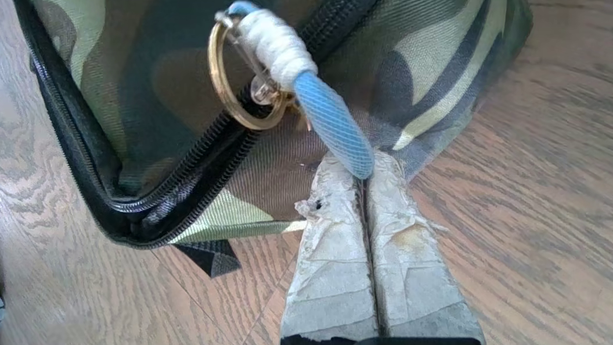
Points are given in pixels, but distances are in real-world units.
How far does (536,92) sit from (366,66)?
0.159 metres

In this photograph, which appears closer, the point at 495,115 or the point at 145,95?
the point at 145,95

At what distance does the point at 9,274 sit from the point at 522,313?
0.633 m

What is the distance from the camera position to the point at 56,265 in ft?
1.586

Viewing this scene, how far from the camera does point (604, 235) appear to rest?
0.669ft

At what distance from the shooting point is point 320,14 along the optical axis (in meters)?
0.116

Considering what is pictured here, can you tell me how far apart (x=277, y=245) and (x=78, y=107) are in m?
0.184

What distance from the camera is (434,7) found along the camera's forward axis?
5.33 inches

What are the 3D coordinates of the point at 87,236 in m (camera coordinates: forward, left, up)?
(0.458, 0.260, -0.076)

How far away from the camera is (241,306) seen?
0.330 m

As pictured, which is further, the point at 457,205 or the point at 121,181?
the point at 457,205

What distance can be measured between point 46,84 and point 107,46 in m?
0.046

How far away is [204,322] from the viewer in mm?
351

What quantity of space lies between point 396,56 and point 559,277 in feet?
0.568

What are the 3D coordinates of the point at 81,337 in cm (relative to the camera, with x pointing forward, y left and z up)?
(44.2, 26.0, -19.2)

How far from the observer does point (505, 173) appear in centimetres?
23.6

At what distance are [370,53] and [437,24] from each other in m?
0.032

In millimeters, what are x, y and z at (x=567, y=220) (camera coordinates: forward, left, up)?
(214, -157, -29)

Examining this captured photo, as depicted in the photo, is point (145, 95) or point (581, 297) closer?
point (145, 95)

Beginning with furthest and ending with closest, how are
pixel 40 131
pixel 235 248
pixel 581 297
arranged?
1. pixel 40 131
2. pixel 235 248
3. pixel 581 297

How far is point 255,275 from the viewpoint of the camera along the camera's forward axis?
326 millimetres

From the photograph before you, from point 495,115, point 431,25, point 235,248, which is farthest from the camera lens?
point 235,248

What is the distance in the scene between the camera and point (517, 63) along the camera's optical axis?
241 mm
